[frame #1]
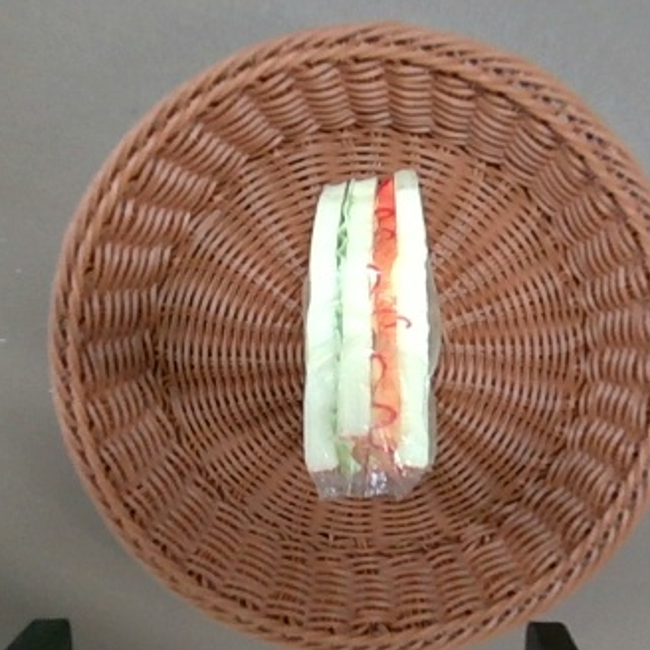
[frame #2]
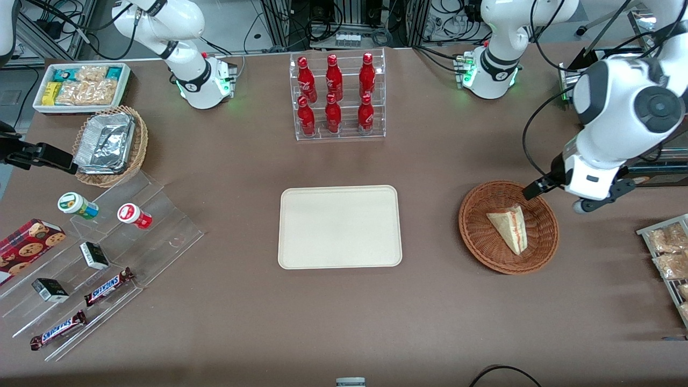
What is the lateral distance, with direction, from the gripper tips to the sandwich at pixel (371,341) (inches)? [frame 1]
Roughly 0.7 inches right for the sandwich at pixel (371,341).
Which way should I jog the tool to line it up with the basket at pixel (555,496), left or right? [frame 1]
Pretty sure it's right.
